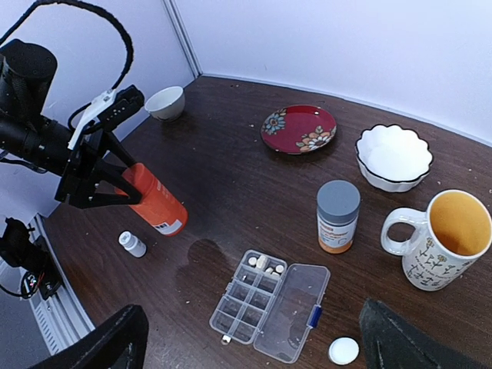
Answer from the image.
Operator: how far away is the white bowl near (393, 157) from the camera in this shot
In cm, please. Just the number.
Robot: 42.4
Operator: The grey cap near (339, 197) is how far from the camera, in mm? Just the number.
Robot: 290
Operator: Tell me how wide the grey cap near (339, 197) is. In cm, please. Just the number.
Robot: 5.0
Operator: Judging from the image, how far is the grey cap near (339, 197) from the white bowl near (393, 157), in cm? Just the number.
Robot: 21.7
